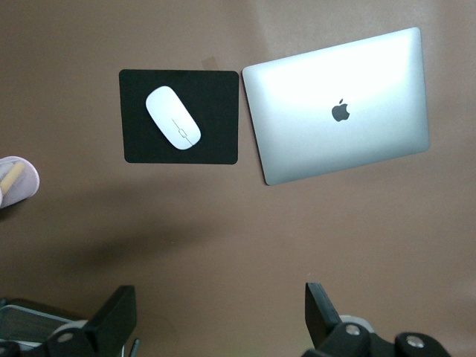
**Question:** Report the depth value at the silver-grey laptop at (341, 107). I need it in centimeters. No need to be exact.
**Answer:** Around 50 cm

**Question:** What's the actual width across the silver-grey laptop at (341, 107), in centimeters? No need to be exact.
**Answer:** Around 21 cm

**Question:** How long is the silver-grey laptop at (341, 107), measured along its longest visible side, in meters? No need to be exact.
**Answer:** Around 0.30 m

